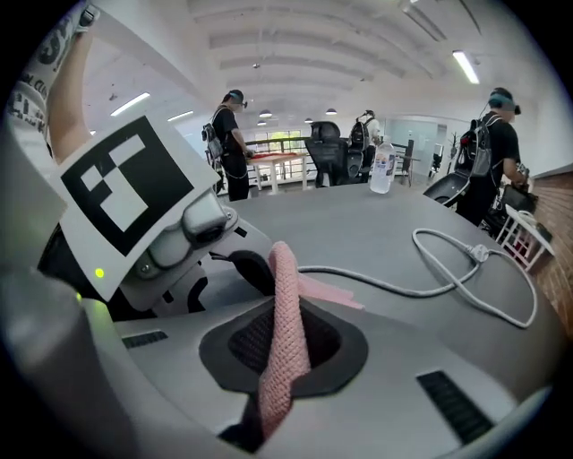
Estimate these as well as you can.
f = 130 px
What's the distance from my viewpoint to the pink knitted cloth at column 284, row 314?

Roughly 3.1 inches.

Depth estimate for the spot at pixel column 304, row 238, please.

The camera is 10.3 inches from the spot at pixel column 304, row 238.

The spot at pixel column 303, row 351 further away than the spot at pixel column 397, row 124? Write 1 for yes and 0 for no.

0

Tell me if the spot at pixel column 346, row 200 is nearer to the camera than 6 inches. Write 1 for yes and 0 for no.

0

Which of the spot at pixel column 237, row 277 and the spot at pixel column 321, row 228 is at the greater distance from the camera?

The spot at pixel column 321, row 228 is further.

